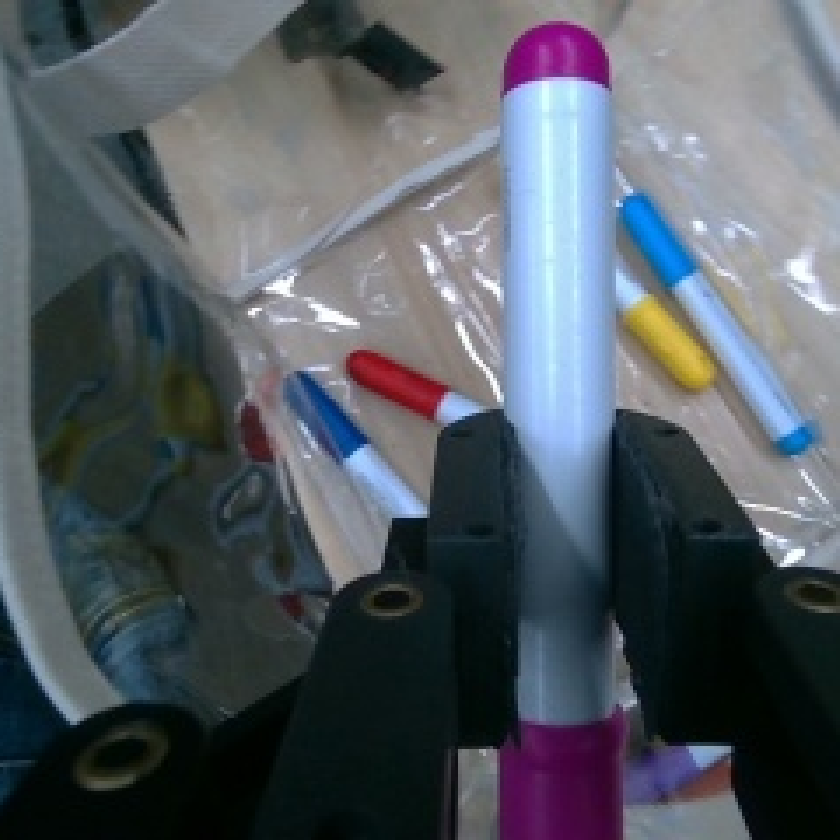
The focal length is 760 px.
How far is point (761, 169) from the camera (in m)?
0.357
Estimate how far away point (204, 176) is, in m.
0.359
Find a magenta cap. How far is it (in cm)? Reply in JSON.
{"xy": [561, 761], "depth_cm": 9.7}
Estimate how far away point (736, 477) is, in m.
0.328
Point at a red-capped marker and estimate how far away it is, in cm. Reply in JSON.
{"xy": [376, 372], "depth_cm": 32.8}
